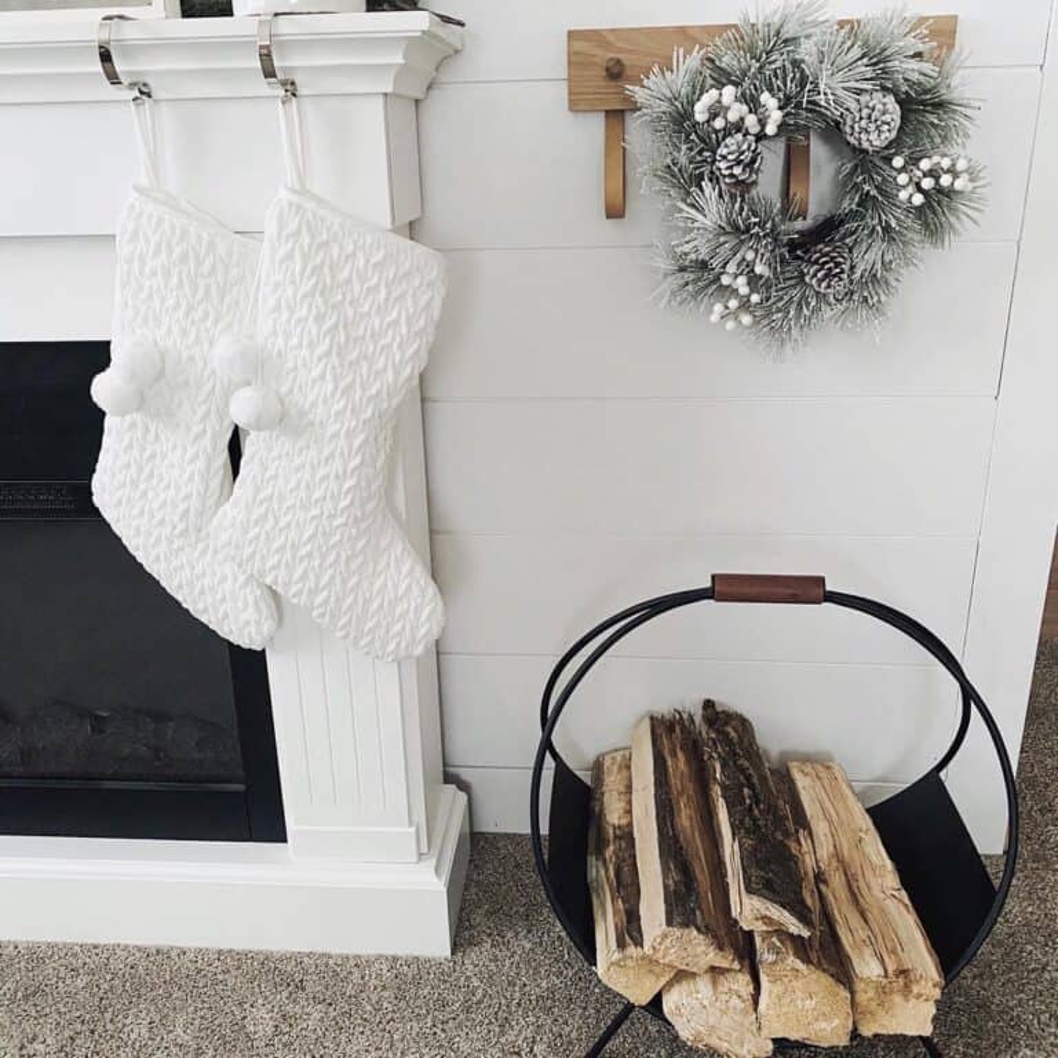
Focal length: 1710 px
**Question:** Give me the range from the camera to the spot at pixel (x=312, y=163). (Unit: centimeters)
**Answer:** 173.3

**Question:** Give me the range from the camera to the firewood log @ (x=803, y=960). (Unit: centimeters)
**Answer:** 175.3

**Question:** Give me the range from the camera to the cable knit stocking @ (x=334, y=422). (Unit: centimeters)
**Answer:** 174.5

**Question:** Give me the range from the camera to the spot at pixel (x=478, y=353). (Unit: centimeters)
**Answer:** 198.0

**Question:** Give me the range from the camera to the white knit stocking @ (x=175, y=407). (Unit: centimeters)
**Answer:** 177.5

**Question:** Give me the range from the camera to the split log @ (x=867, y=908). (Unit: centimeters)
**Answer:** 185.7

